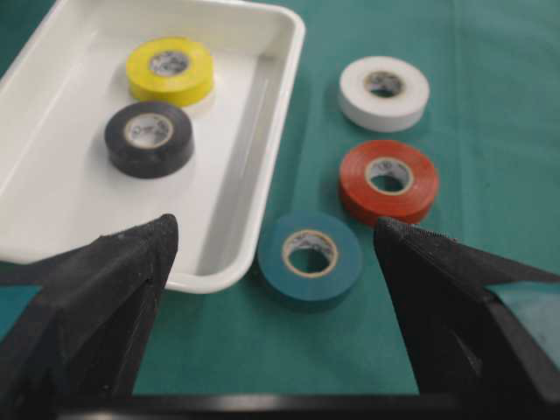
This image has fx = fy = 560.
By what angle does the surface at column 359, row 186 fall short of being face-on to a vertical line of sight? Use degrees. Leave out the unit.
2
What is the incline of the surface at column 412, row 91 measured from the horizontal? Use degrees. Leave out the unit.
3
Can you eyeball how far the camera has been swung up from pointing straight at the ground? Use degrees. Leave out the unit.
36
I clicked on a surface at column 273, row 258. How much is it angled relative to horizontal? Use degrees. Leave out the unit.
2
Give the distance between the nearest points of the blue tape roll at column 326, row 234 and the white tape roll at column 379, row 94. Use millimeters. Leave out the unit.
109
